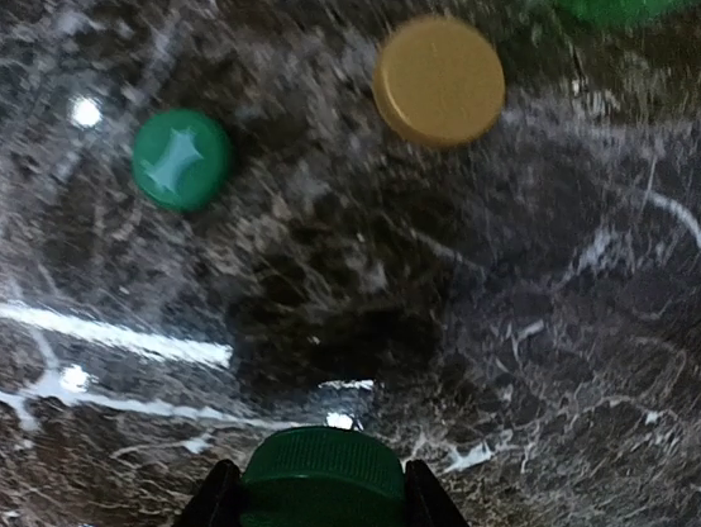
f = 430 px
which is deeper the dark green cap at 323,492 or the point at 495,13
The point at 495,13 is more distant.
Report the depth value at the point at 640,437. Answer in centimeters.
16.8 cm, roughly.
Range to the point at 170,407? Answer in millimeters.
139 mm from the camera.
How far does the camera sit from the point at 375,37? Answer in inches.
Depth: 4.9 in.
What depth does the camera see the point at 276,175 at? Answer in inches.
Roughly 5.1 in from the viewpoint.
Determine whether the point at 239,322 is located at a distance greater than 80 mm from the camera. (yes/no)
yes
